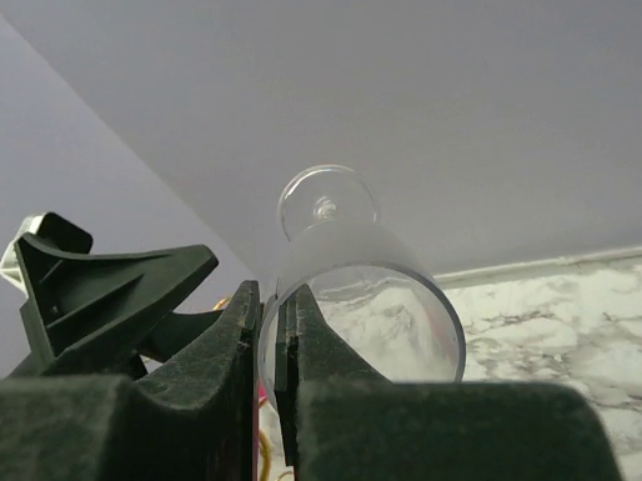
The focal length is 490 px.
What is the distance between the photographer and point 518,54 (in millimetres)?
571

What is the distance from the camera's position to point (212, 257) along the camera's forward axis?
22.2cm

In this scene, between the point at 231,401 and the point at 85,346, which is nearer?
the point at 231,401

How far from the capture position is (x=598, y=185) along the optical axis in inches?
25.76

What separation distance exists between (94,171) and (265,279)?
0.43 m

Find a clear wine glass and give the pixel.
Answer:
(364,259)

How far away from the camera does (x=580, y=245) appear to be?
73.4cm

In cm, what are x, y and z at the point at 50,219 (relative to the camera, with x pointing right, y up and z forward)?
(-17.7, 1.4, 31.2)

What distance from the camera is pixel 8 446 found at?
0.101 feet

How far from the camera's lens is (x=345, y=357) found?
8.8 cm

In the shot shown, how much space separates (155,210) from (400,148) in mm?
512

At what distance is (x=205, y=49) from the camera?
72.3 centimetres

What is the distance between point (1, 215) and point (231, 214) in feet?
1.33

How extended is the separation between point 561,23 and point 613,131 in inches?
6.01

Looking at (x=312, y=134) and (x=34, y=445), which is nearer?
(x=34, y=445)

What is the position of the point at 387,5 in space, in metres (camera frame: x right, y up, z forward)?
(0.080, 0.281, 0.585)

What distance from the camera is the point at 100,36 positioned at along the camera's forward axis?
0.78 m

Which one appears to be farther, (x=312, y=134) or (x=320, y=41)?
(x=312, y=134)
